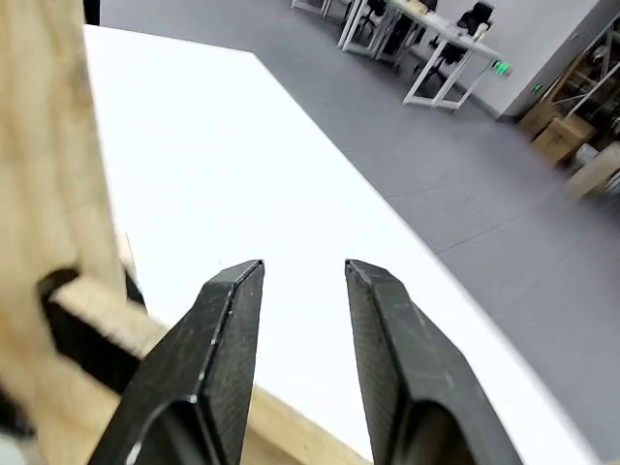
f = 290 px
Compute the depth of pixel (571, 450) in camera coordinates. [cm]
29.6 cm

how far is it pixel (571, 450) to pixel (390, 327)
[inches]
15.5 in

